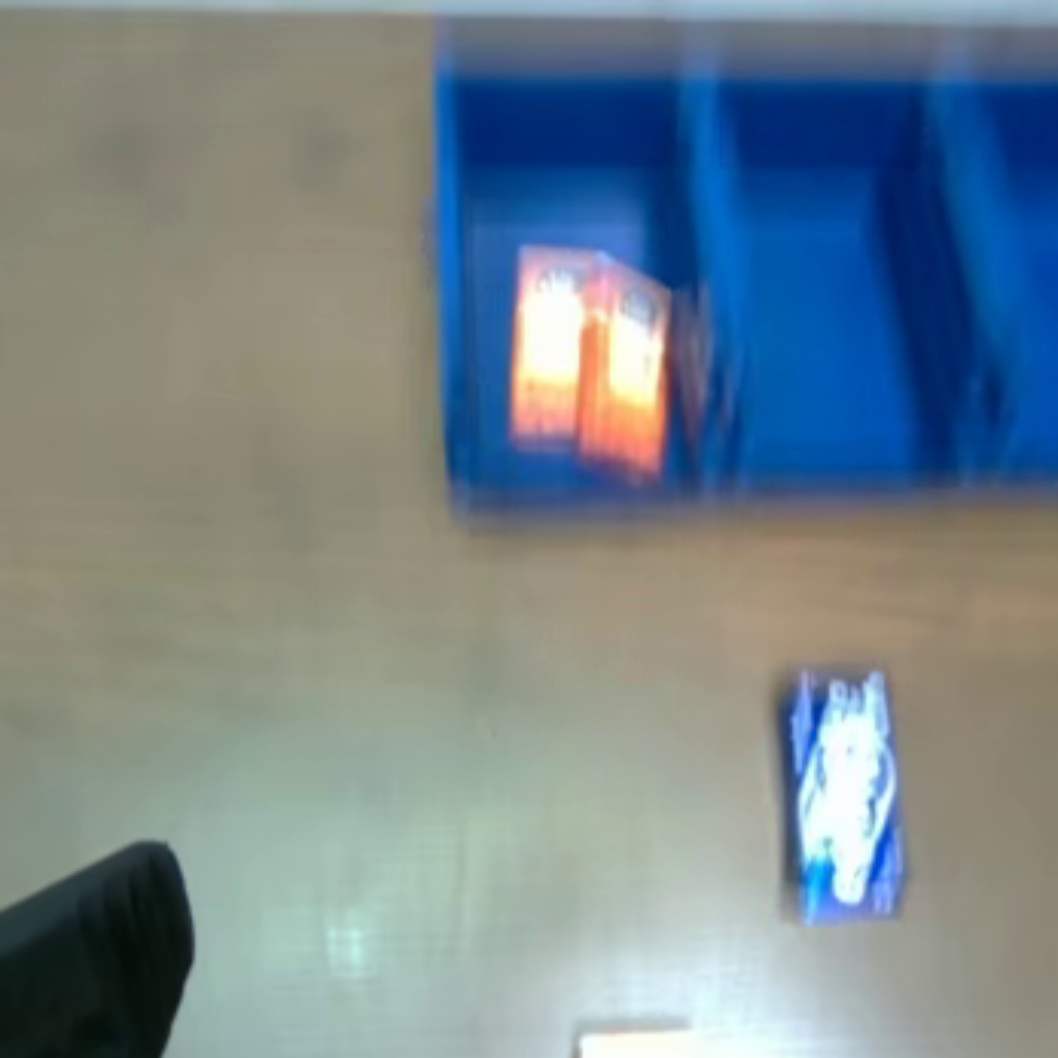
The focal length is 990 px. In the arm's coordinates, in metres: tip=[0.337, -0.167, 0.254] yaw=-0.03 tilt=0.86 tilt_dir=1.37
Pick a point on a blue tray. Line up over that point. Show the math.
Blue tray: pixel (940, 242)
Going straight down, the gripper lands at: (541, 929)
Error right in the image ≈ 0.132 m
Error up in the image ≈ 0.252 m
Image right, in the arm's axes = (cos(yaw), sin(yaw)) = (cos(-0.03), sin(-0.03)) = (1.000, -0.030)
Image up, in the arm's axes = (-sin(yaw), cos(yaw)) = (0.030, 1.000)
Move = error right × image right + error up × image up = 0.132 × (1.000, -0.030) + 0.252 × (0.030, 1.000) = (0.140, 0.248) m
Goal = tip + move = (0.337, -0.167) + (0.140, 0.248) = (0.477, 0.081) m
Length of the move = √(0.140² + 0.248²) = 0.285 m
Lined up already (within 0.02 m)? 0.285 ≥ 0.02, so no
